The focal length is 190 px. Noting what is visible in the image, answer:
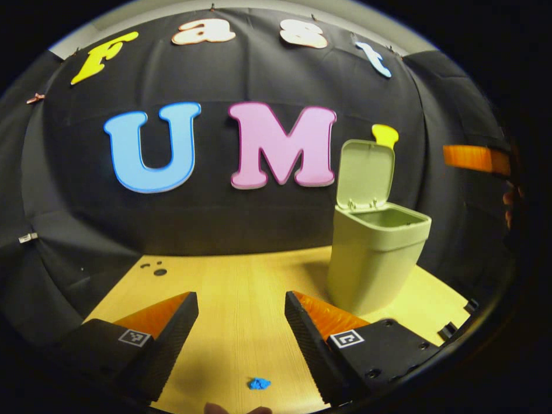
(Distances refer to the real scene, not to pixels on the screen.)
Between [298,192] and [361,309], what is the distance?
434 millimetres

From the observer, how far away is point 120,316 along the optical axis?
0.28m

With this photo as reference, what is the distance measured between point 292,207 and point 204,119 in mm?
421

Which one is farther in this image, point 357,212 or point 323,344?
point 357,212

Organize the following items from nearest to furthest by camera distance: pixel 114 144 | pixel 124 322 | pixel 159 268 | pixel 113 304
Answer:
pixel 124 322 < pixel 113 304 < pixel 114 144 < pixel 159 268

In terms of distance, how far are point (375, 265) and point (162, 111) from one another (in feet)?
2.30

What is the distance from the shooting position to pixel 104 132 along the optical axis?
0.37 metres

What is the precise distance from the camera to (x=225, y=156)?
517mm

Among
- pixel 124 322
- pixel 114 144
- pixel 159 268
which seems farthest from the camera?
pixel 159 268

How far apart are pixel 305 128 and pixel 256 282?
557mm

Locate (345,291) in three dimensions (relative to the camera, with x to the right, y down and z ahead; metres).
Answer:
(0.181, 0.229, 0.395)

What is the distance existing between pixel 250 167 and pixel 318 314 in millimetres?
497

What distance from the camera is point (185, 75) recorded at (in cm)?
39.6

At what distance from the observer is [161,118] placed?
421mm

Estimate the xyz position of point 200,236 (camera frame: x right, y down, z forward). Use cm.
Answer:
(-26.2, 11.9, 60.4)

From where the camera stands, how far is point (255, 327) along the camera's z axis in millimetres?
351

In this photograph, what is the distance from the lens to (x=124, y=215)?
0.50m

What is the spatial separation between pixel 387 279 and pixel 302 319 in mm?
349

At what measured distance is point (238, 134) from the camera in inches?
19.72

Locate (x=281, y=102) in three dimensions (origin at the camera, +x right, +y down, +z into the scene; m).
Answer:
(0.034, -0.360, 0.489)

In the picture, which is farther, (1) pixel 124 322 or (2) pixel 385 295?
(2) pixel 385 295

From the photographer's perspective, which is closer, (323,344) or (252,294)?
(323,344)

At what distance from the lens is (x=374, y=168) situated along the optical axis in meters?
0.46
